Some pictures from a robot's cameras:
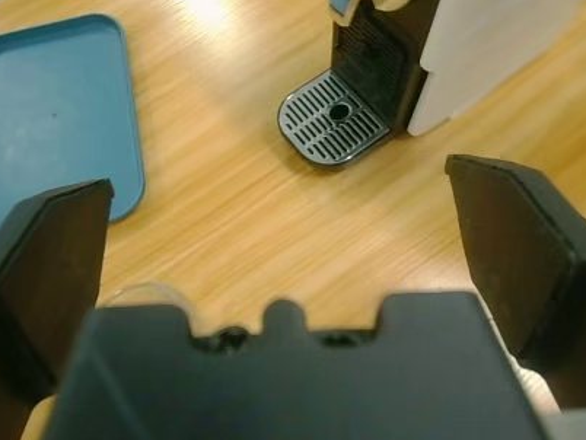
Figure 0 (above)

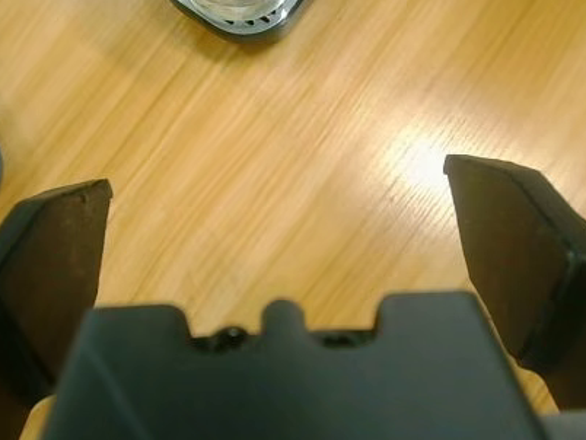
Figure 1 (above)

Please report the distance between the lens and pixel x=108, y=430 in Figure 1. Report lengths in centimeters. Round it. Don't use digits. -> Five centimetres.
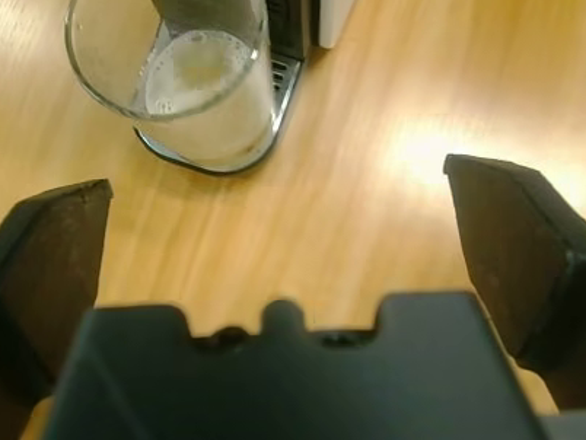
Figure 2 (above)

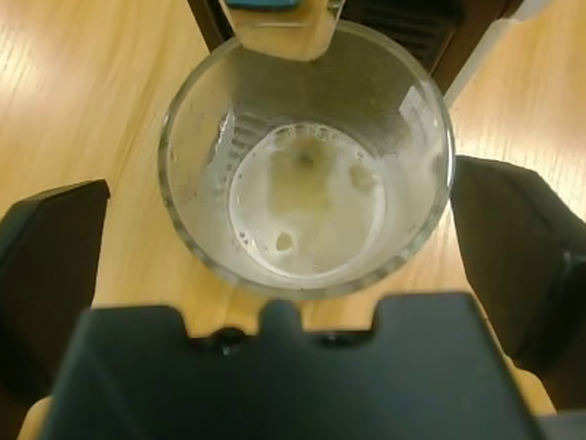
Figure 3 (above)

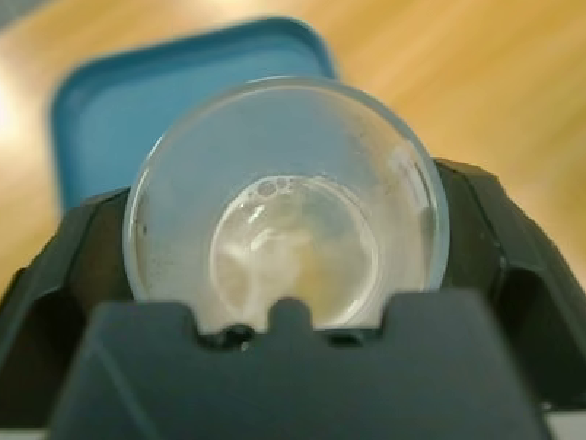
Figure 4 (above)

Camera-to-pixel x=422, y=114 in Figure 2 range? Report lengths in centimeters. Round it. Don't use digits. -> Twenty-five centimetres.
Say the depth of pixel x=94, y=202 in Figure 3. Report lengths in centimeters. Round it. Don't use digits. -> Eleven centimetres.
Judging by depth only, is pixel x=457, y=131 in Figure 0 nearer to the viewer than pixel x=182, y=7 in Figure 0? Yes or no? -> Yes.
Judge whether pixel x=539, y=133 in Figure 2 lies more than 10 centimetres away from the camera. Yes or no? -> Yes.
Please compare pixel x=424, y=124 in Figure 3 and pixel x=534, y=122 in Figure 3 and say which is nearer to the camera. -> Pixel x=424, y=124 in Figure 3.
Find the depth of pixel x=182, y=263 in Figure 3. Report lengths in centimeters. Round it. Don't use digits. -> Twenty-one centimetres.
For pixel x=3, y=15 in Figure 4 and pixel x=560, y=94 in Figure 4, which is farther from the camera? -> Pixel x=3, y=15 in Figure 4.
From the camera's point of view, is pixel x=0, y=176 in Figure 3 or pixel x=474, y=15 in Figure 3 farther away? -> Pixel x=0, y=176 in Figure 3.
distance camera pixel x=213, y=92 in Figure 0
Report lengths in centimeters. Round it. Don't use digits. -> Forty-two centimetres.
